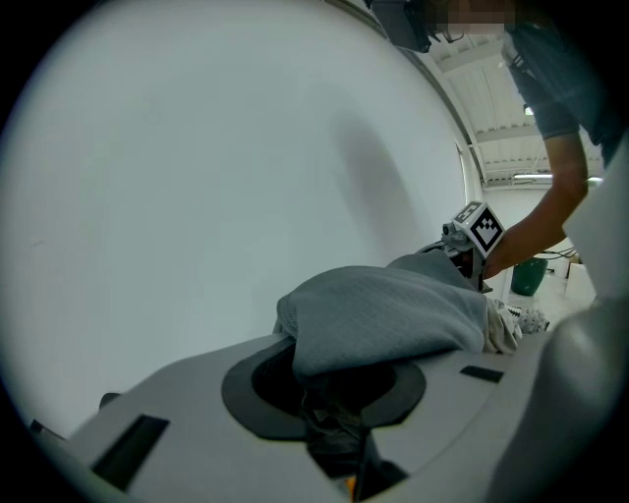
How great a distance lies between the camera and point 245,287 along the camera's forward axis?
30.2 centimetres

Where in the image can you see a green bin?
(527, 275)

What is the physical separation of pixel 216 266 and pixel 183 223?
0.366 ft

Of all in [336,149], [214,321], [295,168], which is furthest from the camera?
[336,149]

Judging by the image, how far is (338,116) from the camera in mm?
368

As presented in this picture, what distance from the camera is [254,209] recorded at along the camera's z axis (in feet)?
0.976

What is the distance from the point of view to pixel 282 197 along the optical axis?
0.324 metres

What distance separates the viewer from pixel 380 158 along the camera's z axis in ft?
1.509

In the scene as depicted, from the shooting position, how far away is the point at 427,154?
60.6 centimetres

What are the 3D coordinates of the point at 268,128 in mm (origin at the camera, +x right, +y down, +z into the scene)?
(-115, -304, 287)

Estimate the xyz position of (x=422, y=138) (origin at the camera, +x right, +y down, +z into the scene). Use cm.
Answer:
(58.7, -64.5, 59.5)

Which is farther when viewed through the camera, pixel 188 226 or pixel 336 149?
pixel 336 149

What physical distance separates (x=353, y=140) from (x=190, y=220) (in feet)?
1.633

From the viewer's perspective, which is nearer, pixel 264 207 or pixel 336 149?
pixel 264 207

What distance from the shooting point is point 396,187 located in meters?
0.503

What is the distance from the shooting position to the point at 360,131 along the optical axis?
41.1 cm

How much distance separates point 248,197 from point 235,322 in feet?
0.913

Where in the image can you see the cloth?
(384, 319)

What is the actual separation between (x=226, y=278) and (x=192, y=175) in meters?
0.229
